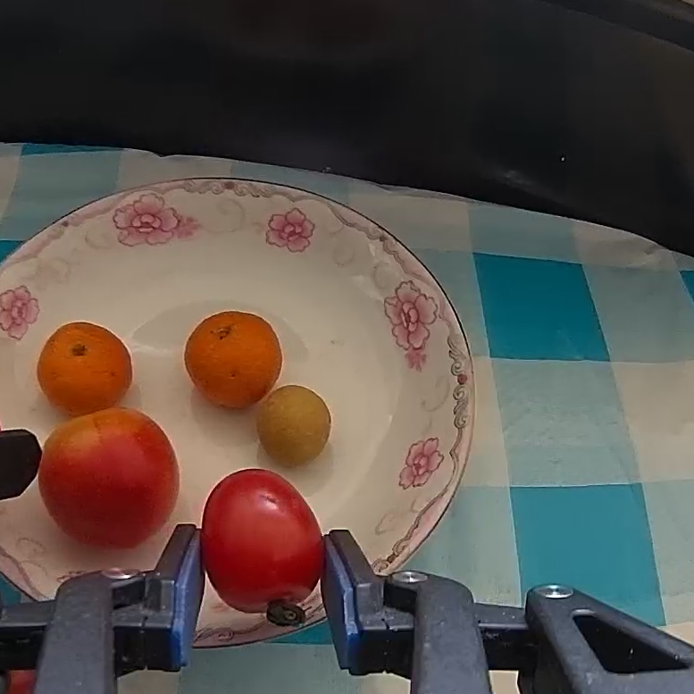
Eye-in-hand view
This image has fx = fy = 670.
If the slightly longer red tomato at (260, 528) were perfectly sharp in this shot, would any blur on the mandarin at (230, 355) come from it being behind the focus or in front of the focus? Behind the focus
Suppose the slightly longer red tomato at (260, 528) and the mandarin at (230, 355) traded spots. Would the slightly longer red tomato at (260, 528) then be nearer the camera than the mandarin at (230, 355)? No
Ranking the objects by how close they appear to the image's bottom edge, closest first, does the mandarin at (230, 355) rank above the slightly longer red tomato at (260, 528)? No
If this photo were flipped left-to-right, on which side would the mandarin at (230, 355) appear, left or right? Right
